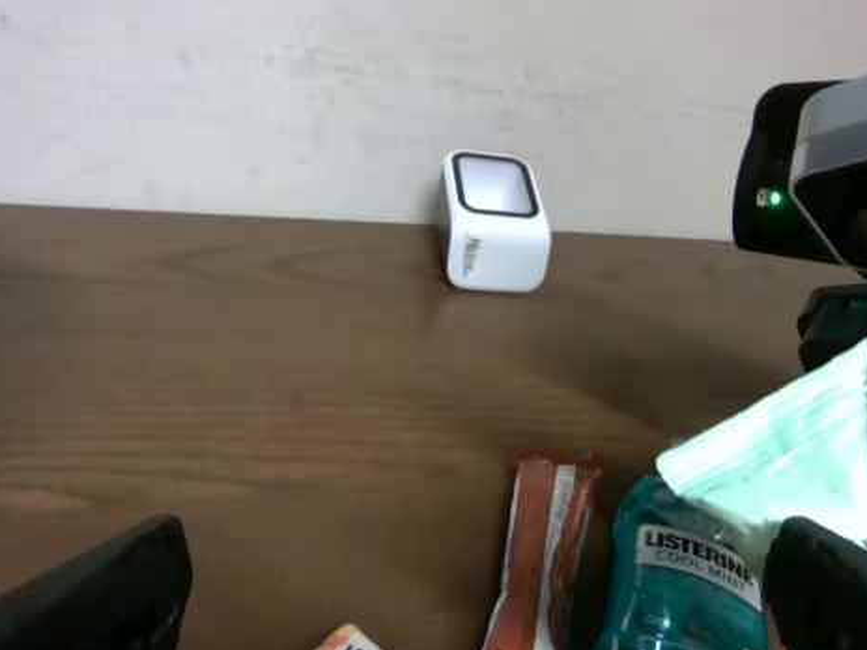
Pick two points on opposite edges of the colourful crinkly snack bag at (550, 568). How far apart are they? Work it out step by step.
Actual span ~ 3.4 cm
Edge pixels: (505, 561), (575, 573)
Apparent span = sqrt((575 - 505)**2 + (573 - 561)**2) = 71 px
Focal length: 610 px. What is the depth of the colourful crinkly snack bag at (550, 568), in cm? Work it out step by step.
Depth = focal length * actual span / apparent span = 610 * 3.4 / 71 = 29.2 cm
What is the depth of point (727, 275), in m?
0.669
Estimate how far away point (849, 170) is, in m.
0.123
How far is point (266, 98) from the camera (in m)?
0.527
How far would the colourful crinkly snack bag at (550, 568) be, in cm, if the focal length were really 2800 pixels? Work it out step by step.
Depth = focal length * actual span / apparent span = 2800 * 3.4 / 71 = 134.1 cm
